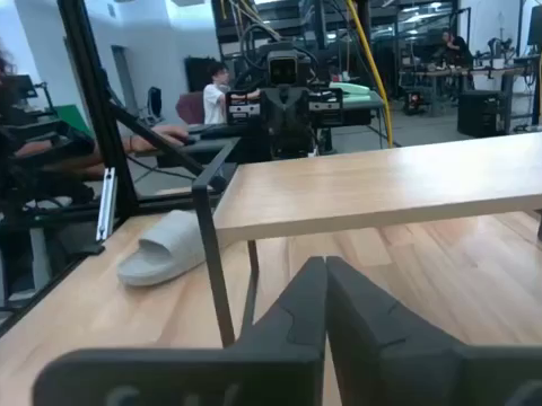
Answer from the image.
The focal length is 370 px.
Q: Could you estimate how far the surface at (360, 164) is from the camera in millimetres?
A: Around 364 millimetres.
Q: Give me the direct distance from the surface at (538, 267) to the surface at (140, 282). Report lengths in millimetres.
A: Just about 487 millimetres.
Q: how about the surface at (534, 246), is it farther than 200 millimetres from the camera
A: Yes.
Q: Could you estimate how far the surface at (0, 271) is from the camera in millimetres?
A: I'd say 610 millimetres.
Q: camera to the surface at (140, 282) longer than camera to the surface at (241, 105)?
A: No.
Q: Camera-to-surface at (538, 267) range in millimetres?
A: I'd say 399 millimetres.
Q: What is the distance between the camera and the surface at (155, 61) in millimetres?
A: 4316 millimetres or so.
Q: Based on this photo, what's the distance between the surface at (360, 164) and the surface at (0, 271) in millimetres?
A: About 599 millimetres, straight-line.
